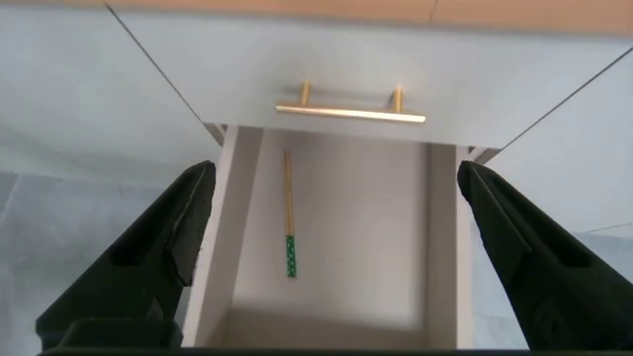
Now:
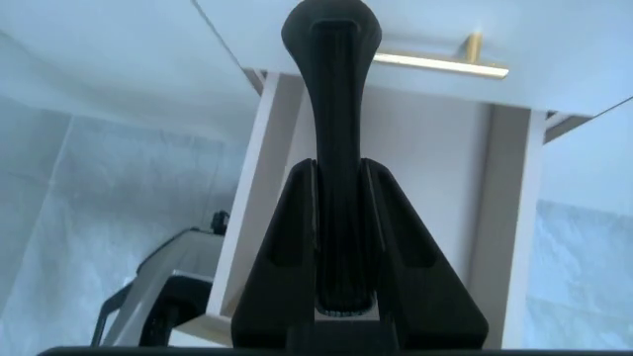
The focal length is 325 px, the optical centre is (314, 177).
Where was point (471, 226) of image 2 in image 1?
[421, 252]
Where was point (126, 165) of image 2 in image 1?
[79, 223]
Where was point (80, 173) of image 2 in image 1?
[26, 235]
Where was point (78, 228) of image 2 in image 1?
[20, 296]
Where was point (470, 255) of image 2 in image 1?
[423, 279]
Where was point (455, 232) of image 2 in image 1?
[408, 259]
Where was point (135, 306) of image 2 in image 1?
out of view
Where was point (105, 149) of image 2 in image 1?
[56, 208]
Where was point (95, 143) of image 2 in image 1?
[45, 202]
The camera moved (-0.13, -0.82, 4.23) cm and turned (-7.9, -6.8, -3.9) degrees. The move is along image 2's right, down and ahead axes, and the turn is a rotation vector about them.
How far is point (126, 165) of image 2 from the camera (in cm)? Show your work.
In image 1: (79, 223)
Lens distortion: small
Without the rotation = (79, 223) rotated by (7.9, 6.8, 3.9) degrees = (134, 163)
Parallax in x = 134 − 126 = 8 px, too small to triangulate
Depth by eye ≈ 100.1 cm
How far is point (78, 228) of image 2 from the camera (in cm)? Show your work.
In image 1: (20, 296)
Lens distortion: small
Without the rotation = (20, 296) rotated by (7.9, 6.8, 3.9) degrees = (87, 223)
Parallax in x = 87 − 78 = 9 px, too small to triangulate
Depth by eye ≈ 100.8 cm
